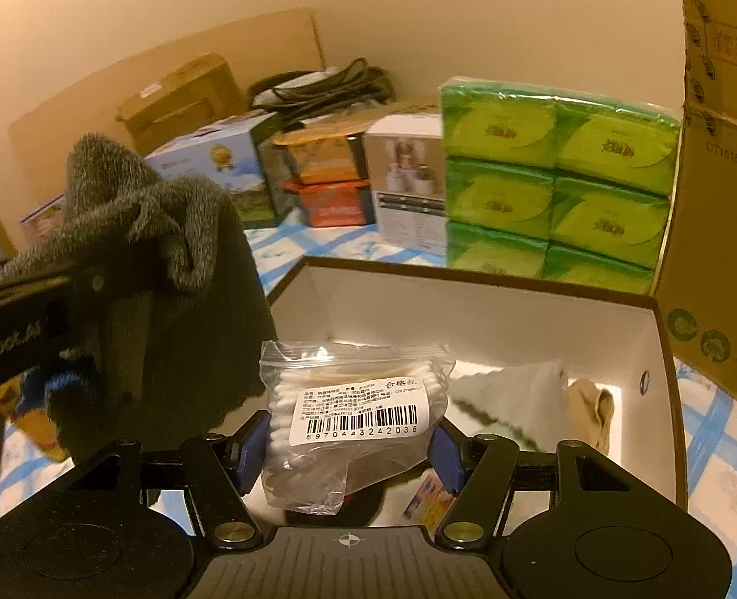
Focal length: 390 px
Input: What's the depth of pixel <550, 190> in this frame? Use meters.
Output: about 0.381 m
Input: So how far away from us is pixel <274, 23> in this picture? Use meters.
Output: about 1.321 m
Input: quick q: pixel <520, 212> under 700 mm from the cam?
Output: yes
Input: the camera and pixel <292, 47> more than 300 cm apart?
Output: no
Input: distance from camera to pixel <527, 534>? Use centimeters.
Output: about 5.7 cm
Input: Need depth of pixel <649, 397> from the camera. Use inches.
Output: about 9.7 in
